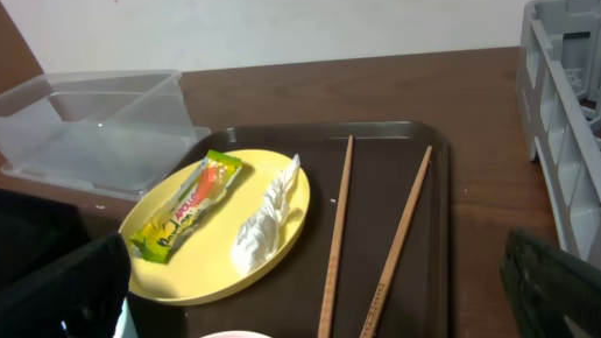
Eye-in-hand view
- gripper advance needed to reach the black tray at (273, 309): 12 cm
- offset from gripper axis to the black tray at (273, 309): 3 cm left, then 16 cm down
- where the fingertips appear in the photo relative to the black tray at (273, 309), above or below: above
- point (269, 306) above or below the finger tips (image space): below
